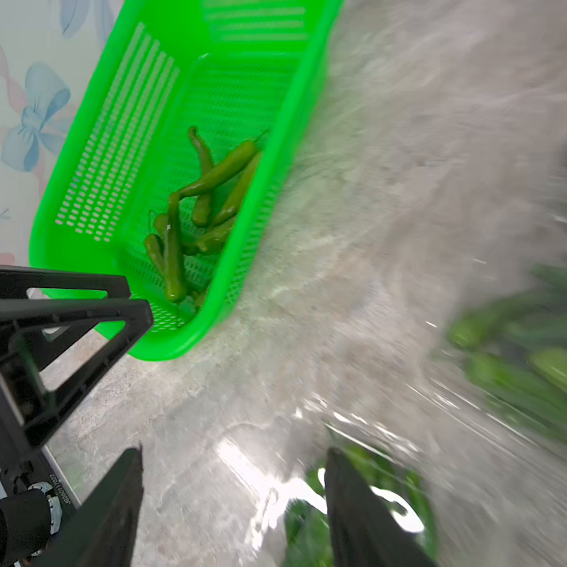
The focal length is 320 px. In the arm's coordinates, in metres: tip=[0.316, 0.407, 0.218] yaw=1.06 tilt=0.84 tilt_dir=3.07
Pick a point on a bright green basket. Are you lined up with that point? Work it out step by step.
Bright green basket: pixel (219, 65)
Going straight down, the gripper lands at: (341, 410)
Offset right in the image ≈ -0.123 m
Offset up in the image ≈ 0.390 m
Image right, in the arm's axes = (cos(yaw), sin(yaw)) = (cos(1.06), sin(1.06)) = (0.489, 0.872)
Image up, in the arm's axes = (-sin(yaw), cos(yaw)) = (-0.872, 0.489)
Move = offset right · image right + offset up · image up = -0.123 · (0.489, 0.872) + 0.390 · (-0.872, 0.489) = (-0.400, 0.083) m
Goal = tip + move = (0.316, 0.407) + (-0.400, 0.083) = (-0.084, 0.490) m
Length of the move = √((-0.400)² + 0.083²) = 0.409 m
Lined up (within 0.02 m)? 0.409 ≥ 0.02, so no
